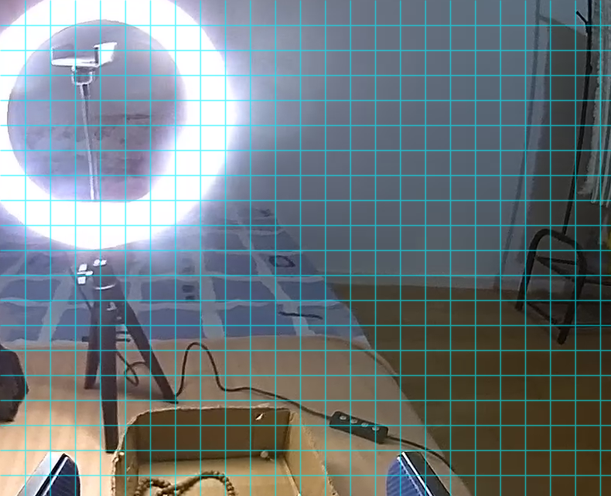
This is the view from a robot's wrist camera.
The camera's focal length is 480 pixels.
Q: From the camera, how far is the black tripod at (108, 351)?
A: Roughly 46.3 centimetres
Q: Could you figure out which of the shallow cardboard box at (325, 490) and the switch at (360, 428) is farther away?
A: The switch
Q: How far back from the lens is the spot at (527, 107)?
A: Roughly 194.1 centimetres
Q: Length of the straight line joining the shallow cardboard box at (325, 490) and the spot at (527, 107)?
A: Roughly 205.2 centimetres
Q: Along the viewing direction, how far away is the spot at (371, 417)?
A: Roughly 56.8 centimetres
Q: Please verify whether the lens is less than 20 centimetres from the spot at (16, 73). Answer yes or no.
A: No
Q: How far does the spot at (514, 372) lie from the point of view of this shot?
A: Roughly 141.4 centimetres
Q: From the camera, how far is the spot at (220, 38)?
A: Roughly 158.6 centimetres
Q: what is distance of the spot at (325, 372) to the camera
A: Roughly 66.4 centimetres
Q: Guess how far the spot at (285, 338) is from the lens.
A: Roughly 74.7 centimetres
